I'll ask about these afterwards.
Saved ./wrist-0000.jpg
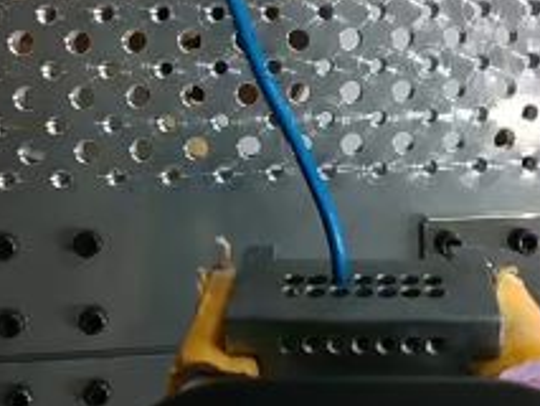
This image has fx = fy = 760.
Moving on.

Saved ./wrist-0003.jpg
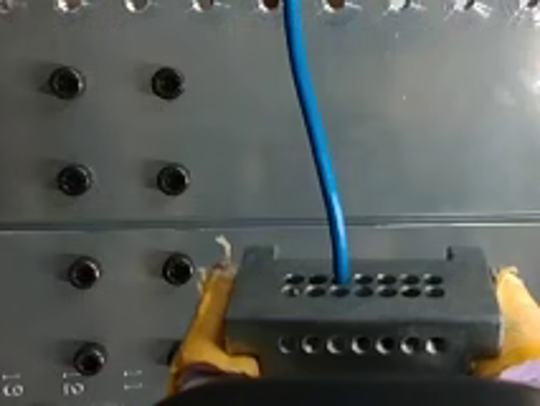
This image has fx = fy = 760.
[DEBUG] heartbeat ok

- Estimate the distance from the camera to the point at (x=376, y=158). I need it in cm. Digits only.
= 24.3
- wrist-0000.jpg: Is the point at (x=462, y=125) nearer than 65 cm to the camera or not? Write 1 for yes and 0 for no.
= 1
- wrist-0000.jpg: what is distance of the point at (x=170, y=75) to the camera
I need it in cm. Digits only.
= 29.0
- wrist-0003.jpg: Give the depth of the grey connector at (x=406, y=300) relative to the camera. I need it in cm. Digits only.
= 11.4
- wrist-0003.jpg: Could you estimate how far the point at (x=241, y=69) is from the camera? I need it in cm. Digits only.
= 24.0
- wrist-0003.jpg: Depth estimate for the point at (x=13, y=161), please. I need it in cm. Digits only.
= 25.0
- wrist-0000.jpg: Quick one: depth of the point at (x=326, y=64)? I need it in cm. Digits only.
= 29.2
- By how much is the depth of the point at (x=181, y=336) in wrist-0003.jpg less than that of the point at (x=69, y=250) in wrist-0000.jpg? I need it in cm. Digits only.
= 4.2
